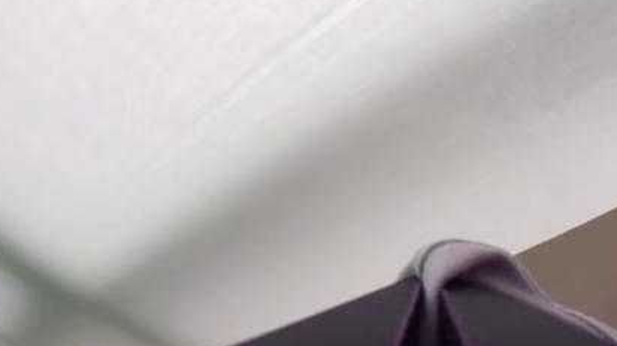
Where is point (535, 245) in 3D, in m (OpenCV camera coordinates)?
(0.168, 0.056, 0.355)

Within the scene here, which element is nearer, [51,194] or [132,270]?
[51,194]

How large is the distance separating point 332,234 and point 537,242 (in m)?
0.20

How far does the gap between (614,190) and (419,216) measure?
183mm

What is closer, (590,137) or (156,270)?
(590,137)

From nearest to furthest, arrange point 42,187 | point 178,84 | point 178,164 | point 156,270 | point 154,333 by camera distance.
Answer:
1. point 178,84
2. point 178,164
3. point 42,187
4. point 156,270
5. point 154,333

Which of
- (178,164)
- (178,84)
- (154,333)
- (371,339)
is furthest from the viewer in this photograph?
(154,333)

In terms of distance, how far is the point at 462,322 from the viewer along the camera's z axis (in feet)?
0.22

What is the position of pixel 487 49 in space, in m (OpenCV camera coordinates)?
(0.128, -0.090, 0.349)

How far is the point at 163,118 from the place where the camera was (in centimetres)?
43.7

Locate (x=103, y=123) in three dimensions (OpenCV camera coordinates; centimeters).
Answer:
(-19.2, -4.4, 45.0)

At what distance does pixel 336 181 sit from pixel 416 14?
17.3 cm

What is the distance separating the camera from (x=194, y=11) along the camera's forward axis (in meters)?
0.36

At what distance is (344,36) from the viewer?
0.36 meters

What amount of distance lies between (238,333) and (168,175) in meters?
0.28

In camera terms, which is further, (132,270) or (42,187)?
(132,270)

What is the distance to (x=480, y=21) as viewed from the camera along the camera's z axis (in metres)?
0.34

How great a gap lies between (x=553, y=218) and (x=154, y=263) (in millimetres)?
442

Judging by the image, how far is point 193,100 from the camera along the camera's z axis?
41.9cm

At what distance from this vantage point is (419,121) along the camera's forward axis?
40.1 cm

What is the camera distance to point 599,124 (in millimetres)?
369

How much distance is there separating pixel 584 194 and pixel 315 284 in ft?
1.01

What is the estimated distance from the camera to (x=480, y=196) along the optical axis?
1.446 ft
